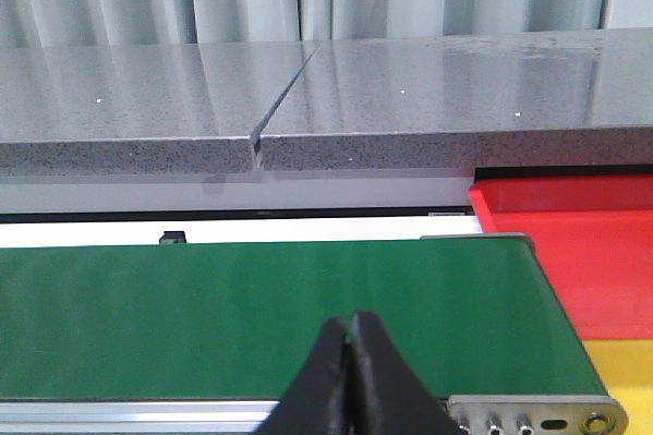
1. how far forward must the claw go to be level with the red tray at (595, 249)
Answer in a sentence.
The red tray at (595, 249) is 35.1 cm ahead.
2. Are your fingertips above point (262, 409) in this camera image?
Yes.
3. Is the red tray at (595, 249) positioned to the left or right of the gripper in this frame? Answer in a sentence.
Pretty sure it's right.
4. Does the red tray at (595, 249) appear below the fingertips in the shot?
No.
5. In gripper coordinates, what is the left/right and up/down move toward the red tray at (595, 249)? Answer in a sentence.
You'd move 22.1 cm right and 13.3 cm down.
